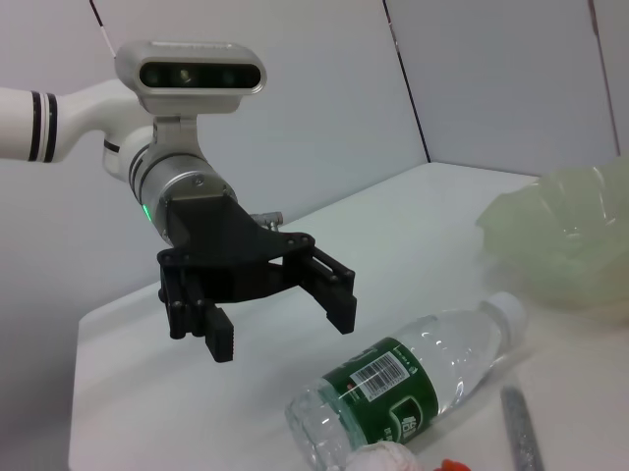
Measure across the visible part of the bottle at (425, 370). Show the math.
Physical size: about 17.8 cm
Edge pixels: (300, 448), (524, 310)
Size in pixels = sqrt((524 - 300)^2 + (448 - 310)^2) = 263 px
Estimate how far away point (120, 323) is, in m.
0.781
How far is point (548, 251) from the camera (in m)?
0.544
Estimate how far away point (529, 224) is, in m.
0.562
